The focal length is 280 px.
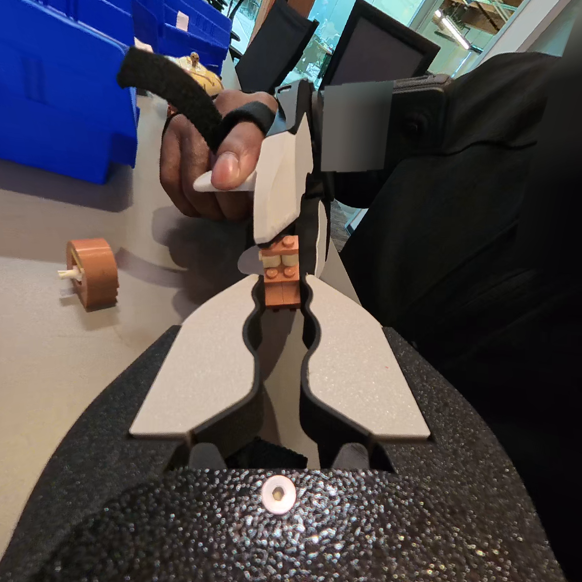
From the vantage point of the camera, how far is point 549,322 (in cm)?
20.3

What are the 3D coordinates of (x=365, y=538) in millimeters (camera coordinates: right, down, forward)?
(11, 39, 43)

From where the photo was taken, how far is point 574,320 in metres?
0.193

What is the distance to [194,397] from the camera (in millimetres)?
68

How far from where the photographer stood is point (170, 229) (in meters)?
0.241

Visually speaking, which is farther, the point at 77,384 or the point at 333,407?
the point at 77,384

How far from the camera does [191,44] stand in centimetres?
61.6

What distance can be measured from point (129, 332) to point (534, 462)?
288mm

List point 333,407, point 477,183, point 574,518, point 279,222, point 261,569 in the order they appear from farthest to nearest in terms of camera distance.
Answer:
1. point 477,183
2. point 574,518
3. point 279,222
4. point 333,407
5. point 261,569

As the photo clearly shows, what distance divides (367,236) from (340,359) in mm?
311

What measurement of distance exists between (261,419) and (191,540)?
0.121ft

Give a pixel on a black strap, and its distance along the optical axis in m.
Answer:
(172,89), 0.137 m

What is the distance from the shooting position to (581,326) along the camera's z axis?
0.624 feet

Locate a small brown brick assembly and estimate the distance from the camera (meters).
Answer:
(281, 275), 0.131 meters

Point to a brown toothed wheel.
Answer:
(94, 273)

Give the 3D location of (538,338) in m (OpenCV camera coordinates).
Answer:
(0.176, 0.034, 0.206)

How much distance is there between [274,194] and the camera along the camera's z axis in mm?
121

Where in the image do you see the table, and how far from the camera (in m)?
[1,348], 0.129 m

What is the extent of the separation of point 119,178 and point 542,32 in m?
2.987

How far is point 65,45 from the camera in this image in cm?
15.7

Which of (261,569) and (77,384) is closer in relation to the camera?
(261,569)
